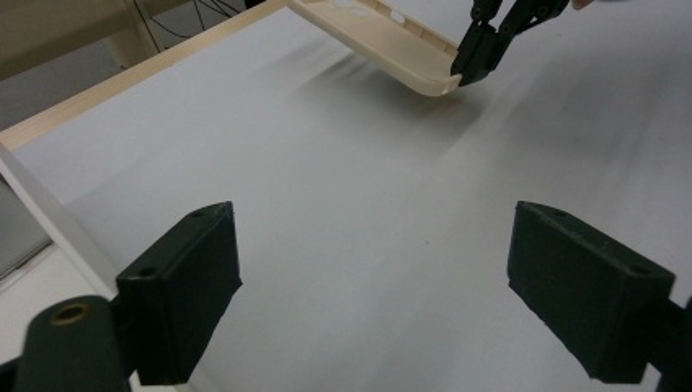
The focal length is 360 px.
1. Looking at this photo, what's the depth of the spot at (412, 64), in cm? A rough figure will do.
28 centimetres.
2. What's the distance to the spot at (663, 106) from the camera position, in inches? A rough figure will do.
11 inches.
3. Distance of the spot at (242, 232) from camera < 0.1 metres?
No
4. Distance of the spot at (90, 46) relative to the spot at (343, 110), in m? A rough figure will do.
Estimated: 2.59 metres.
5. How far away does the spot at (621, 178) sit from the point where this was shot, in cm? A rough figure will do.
It's roughly 24 centimetres from the lens.
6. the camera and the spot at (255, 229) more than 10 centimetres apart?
Yes
